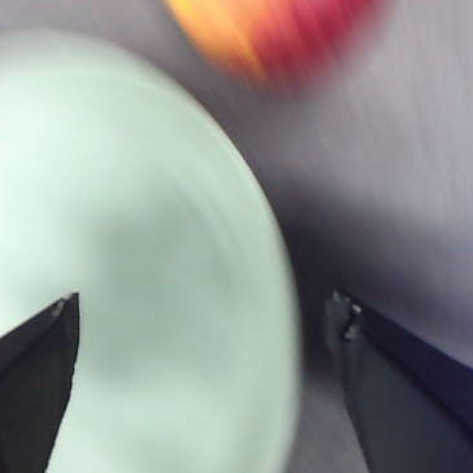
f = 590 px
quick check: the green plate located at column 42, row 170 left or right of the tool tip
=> left
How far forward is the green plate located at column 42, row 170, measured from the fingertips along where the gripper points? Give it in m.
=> 0.141 m
